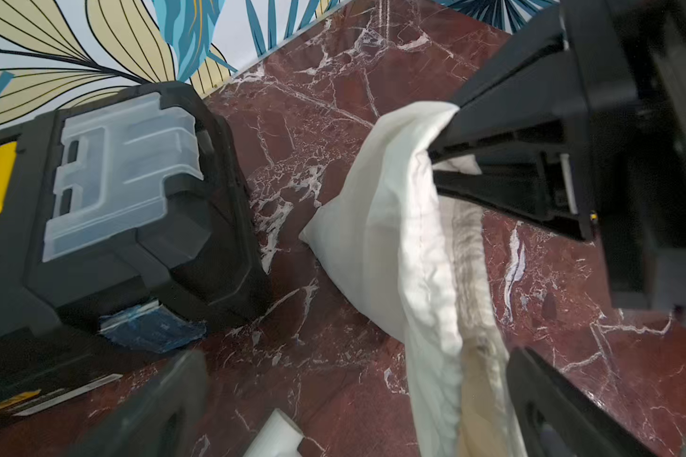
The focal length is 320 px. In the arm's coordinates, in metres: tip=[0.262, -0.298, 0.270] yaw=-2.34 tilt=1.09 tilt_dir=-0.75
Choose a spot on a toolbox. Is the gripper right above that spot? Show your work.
Toolbox: pixel (79, 243)
Going straight down, the gripper lands at: (366, 404)
Error right in the image ≈ -0.187 m
Error up in the image ≈ 0.078 m
Image right, in the arm's axes = (cos(yaw), sin(yaw)) = (cos(-2.34), sin(-2.34)) = (-0.696, -0.718)
Image up, in the arm's axes = (-sin(yaw), cos(yaw)) = (0.718, -0.696)
Move = error right * image right + error up * image up = -0.187 * (-0.696, -0.718) + 0.078 * (0.718, -0.696) = (0.186, 0.080) m
Target = tip + move = (0.262, -0.298) + (0.186, 0.080) = (0.448, -0.218) m
Length of the move = sqrt(0.186^2 + 0.080^2) = 0.202 m
Lined up (within 0.02 m)? 0.202 >= 0.02, so no
